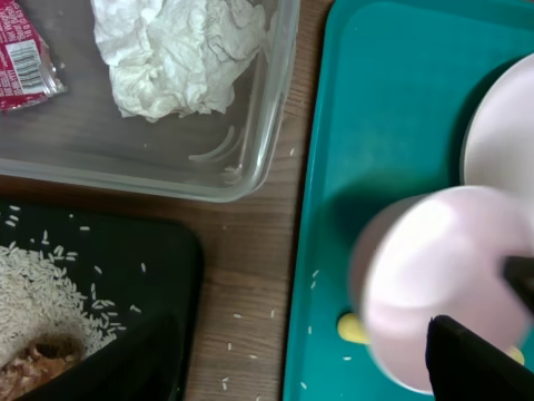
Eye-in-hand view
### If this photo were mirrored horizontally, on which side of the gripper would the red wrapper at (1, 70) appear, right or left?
right

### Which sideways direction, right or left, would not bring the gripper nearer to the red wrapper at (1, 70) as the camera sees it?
right

